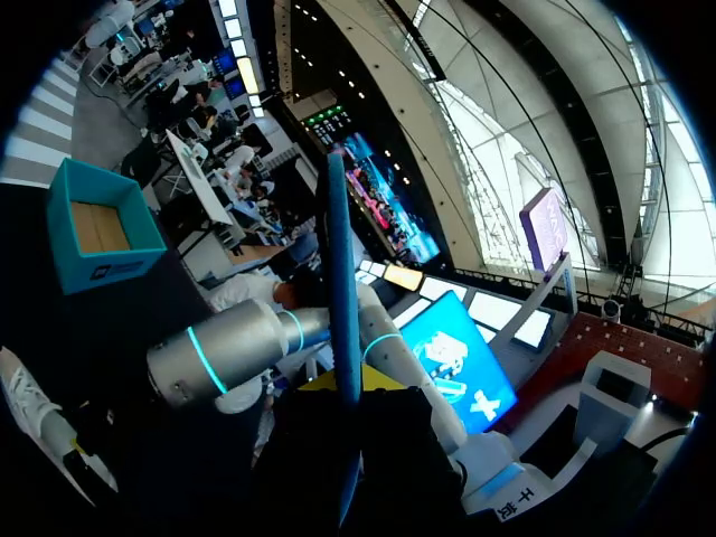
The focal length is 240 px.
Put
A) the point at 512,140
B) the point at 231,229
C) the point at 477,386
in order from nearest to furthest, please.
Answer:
the point at 477,386, the point at 231,229, the point at 512,140

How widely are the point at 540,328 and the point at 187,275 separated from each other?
3.331 meters

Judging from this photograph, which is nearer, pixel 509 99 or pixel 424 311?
pixel 424 311

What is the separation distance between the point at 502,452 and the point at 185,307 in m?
1.073

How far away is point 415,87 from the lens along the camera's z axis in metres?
4.463

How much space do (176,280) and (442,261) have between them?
6.466 metres

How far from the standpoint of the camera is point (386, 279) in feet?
20.102

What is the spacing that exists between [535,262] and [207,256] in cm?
331.8

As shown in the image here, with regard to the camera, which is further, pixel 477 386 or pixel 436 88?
pixel 436 88

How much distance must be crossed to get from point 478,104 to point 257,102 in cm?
619.7

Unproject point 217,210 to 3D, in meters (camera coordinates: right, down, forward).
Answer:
(-1.303, -0.598, 1.905)

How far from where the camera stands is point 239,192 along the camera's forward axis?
305.0cm

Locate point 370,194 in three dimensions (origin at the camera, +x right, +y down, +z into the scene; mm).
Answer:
(413, -2192, 6211)

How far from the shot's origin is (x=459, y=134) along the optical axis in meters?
4.503

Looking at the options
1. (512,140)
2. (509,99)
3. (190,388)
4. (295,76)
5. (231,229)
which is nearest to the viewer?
(190,388)

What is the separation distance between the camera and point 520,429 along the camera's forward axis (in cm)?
141.0

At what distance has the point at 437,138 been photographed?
197.93 inches

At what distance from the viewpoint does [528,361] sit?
2027 mm

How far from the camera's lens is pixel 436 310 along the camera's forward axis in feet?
4.495

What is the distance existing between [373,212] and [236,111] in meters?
5.152

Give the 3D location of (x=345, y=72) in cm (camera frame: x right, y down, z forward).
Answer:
(-29.4, -560.9, 478.0)

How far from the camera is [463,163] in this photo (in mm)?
4888

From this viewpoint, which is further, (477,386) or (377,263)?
(377,263)
